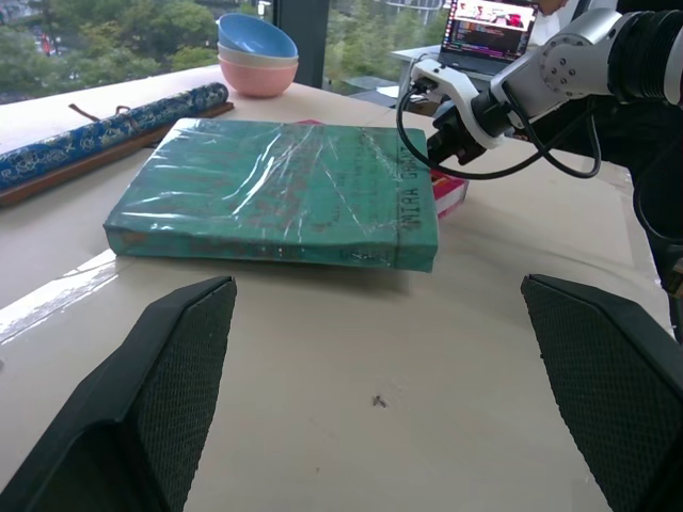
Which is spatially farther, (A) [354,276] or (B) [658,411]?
(A) [354,276]

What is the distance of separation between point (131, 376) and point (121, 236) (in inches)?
10.76

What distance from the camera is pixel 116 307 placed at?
0.874 ft

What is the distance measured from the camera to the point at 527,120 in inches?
14.31

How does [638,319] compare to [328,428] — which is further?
[328,428]

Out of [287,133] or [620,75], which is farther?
[287,133]

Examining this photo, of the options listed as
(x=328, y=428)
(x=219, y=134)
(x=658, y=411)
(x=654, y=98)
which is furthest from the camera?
(x=219, y=134)

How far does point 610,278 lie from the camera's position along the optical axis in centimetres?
36.2

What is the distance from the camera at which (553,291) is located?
89mm

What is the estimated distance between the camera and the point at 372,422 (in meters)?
0.216

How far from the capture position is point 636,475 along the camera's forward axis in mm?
63

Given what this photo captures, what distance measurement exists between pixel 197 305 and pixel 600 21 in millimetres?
362

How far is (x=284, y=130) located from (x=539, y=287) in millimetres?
367

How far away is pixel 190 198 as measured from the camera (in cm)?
32.6

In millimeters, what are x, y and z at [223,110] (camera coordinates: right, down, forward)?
(-176, -220, 619)

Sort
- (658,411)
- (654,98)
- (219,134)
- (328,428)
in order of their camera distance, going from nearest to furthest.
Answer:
(658,411) < (328,428) < (654,98) < (219,134)

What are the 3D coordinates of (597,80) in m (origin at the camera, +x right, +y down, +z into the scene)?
(0.190, -0.133, 0.309)

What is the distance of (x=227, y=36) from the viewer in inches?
24.86

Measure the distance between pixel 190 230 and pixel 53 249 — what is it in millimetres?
113

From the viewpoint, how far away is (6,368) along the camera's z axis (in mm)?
222

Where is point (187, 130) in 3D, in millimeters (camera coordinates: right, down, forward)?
(-153, -127, 413)

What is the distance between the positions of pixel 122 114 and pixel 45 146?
0.102 metres

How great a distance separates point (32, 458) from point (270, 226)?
0.841 feet
